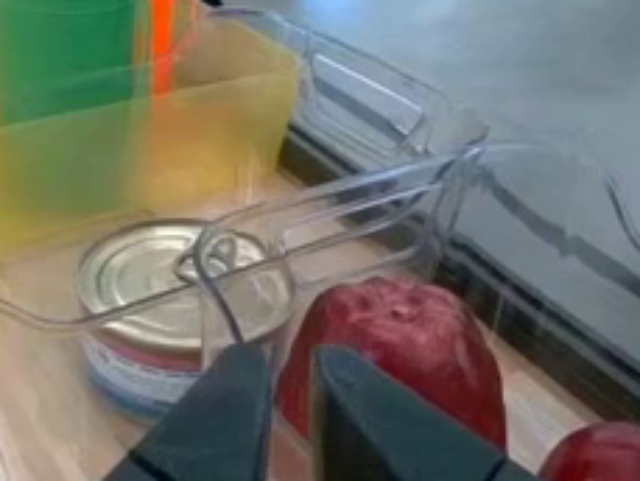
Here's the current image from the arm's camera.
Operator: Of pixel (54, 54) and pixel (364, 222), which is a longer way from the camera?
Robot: Of pixel (54, 54) and pixel (364, 222), the more distant from the viewpoint is pixel (54, 54).
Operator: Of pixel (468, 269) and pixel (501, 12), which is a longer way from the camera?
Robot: Of pixel (468, 269) and pixel (501, 12), the more distant from the viewpoint is pixel (501, 12).
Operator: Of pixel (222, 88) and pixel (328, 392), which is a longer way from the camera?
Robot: Of pixel (222, 88) and pixel (328, 392), the more distant from the viewpoint is pixel (222, 88).
